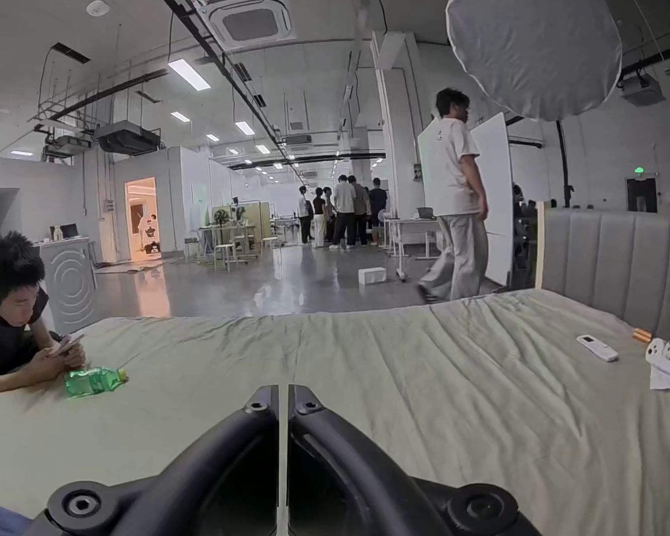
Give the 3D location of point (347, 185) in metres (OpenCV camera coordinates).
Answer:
(0.332, -1.903, 6.493)

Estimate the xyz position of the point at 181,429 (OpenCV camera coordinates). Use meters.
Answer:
(-0.260, 0.294, 0.405)

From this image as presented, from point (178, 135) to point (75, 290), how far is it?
6.676 m

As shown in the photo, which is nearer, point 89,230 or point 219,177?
point 89,230

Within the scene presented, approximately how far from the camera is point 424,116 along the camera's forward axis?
5.733 m

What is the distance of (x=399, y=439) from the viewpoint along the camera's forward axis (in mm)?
409

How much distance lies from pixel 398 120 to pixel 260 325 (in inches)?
241.49

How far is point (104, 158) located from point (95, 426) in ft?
27.313

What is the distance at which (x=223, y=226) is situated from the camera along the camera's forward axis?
19.297 ft

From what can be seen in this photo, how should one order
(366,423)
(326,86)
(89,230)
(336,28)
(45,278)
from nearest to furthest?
(366,423) < (45,278) < (336,28) < (89,230) < (326,86)

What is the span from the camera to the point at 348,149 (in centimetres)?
752.2

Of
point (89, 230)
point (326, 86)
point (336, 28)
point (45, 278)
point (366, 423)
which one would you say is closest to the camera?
point (366, 423)

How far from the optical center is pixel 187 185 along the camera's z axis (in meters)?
6.476

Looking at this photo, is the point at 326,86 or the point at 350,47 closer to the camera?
the point at 350,47

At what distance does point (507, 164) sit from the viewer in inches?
95.97

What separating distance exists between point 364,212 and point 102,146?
669.2 cm

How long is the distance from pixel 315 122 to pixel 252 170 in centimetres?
240.8

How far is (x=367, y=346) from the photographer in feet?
2.490

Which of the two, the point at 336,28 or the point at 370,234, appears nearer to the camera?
the point at 336,28

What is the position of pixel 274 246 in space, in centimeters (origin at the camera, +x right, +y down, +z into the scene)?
(-151.6, -54.7, 707.8)

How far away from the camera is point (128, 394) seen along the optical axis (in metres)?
0.482

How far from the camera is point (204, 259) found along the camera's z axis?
5.697m

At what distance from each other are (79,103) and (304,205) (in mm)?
5896
